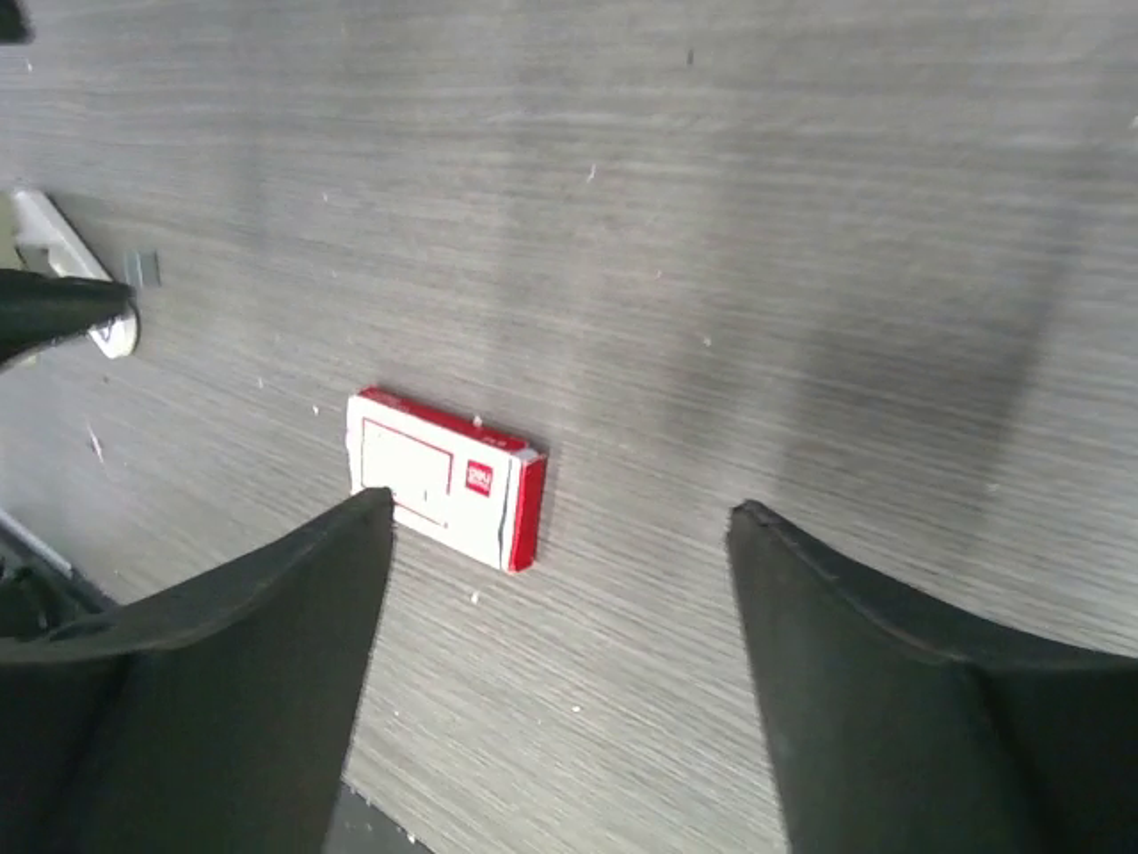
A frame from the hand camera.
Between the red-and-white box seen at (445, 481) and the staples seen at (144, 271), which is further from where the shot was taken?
staples
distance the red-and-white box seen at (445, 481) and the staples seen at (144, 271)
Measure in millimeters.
194
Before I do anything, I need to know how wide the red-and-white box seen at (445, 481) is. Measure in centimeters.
4.2
